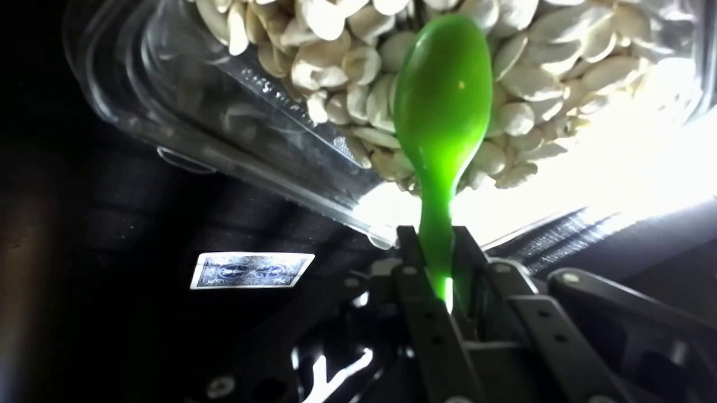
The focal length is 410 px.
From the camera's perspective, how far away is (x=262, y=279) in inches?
14.11

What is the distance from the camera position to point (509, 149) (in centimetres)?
17.6

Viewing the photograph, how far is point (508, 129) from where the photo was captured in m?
0.17

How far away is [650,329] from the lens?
0.10 m

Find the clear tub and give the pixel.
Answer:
(258, 162)

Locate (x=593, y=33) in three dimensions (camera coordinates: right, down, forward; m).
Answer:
(0.078, -0.058, 0.138)

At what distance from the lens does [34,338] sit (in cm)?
35.6

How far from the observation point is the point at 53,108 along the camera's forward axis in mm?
176

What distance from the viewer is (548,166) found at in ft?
0.60

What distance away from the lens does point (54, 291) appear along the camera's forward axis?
30.2 centimetres

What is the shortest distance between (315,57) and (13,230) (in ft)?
0.72

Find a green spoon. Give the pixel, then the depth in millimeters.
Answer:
(446, 100), 137 millimeters

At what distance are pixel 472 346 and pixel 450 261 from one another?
0.201ft

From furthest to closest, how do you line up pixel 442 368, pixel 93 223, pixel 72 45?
pixel 93 223
pixel 72 45
pixel 442 368

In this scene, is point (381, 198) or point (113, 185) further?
point (381, 198)

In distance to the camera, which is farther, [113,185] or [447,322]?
[113,185]

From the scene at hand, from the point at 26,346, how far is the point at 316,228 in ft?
0.95

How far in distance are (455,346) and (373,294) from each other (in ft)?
0.12

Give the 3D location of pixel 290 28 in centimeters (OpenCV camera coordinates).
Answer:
(-2.2, -5.5, 12.9)

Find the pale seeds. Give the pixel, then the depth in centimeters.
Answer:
(532, 78), 15.2 centimeters
